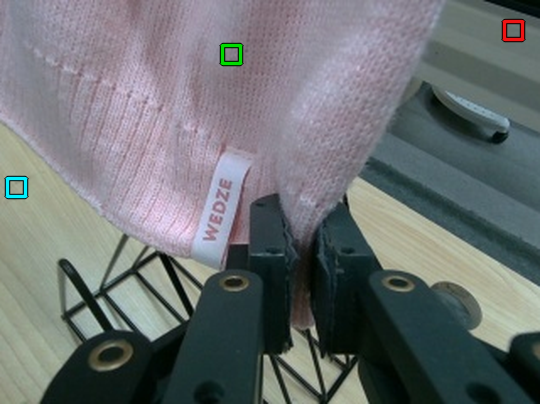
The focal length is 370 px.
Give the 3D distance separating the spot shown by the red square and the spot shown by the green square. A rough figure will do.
1.25 meters.
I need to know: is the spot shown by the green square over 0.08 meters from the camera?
Yes.
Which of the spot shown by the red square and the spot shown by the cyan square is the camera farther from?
The spot shown by the red square.
